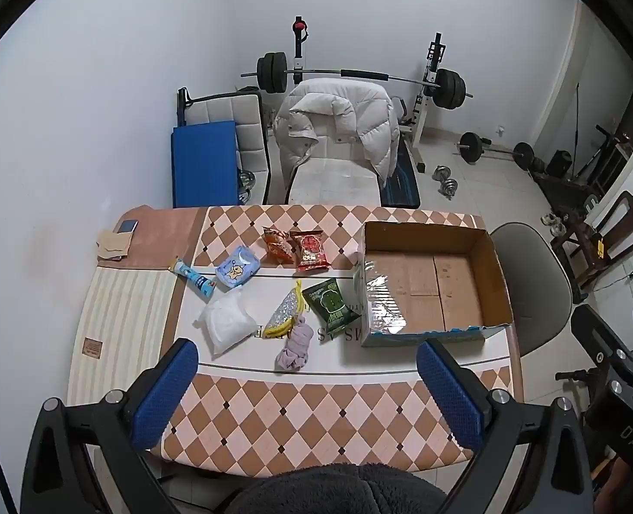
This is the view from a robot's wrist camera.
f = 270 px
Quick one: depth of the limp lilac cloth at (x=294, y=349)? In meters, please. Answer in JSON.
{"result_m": 0.514}
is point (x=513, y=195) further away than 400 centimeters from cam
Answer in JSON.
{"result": false}
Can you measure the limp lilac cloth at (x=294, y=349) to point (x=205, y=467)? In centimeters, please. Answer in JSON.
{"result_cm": 32.2}
